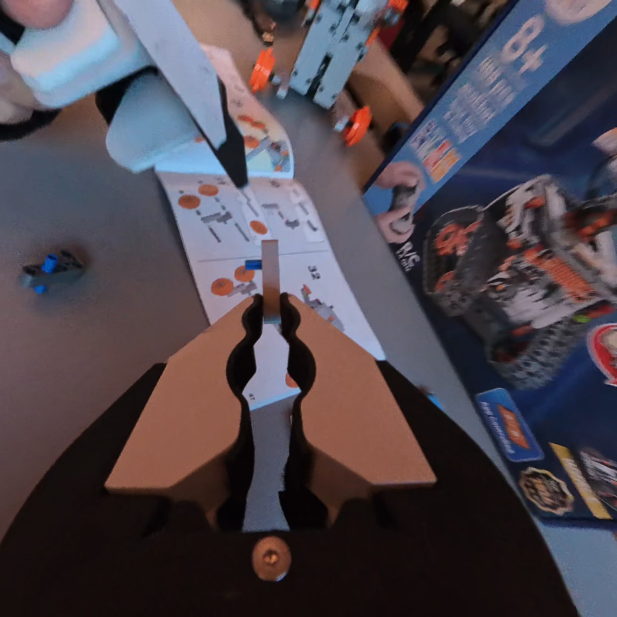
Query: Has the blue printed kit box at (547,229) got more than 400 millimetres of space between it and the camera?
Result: no
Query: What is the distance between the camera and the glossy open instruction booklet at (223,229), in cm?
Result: 23.9 centimetres
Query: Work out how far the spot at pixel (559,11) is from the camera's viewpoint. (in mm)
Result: 222 millimetres
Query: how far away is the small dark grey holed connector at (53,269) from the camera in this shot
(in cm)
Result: 15.7 centimetres
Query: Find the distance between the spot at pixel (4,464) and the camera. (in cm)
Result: 12.3 centimetres
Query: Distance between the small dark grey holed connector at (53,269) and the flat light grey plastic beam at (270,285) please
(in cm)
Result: 11.2 centimetres
